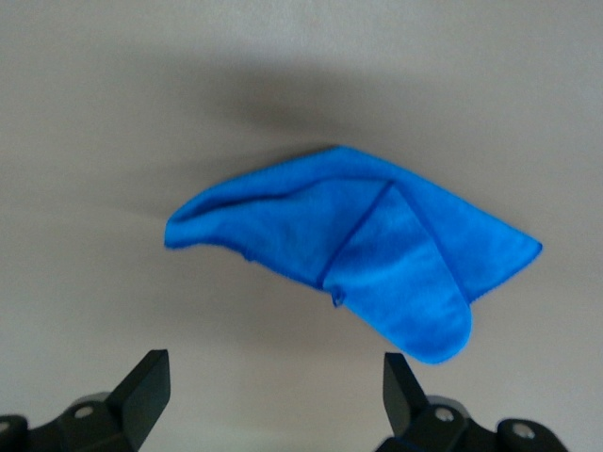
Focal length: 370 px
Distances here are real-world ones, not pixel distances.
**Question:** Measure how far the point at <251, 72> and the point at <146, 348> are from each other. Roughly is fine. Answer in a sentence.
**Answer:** The segment joining the point at <251, 72> and the point at <146, 348> has a length of 264 mm.

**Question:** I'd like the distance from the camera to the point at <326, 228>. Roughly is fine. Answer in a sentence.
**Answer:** Seen from the camera, the point at <326, 228> lies at a depth of 264 mm.

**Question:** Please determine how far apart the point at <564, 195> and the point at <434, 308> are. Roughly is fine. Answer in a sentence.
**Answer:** distance from the point at <564, 195> to the point at <434, 308> is roughly 135 mm

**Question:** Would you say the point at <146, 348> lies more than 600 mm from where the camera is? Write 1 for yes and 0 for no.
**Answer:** 0

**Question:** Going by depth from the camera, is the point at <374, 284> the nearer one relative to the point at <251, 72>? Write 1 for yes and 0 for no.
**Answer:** 0

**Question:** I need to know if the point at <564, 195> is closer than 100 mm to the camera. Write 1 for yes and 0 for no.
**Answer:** 0

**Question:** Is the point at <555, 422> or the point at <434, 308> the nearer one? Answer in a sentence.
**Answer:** Of the point at <434, 308> and the point at <555, 422>, the one nearer the lens is the point at <434, 308>.

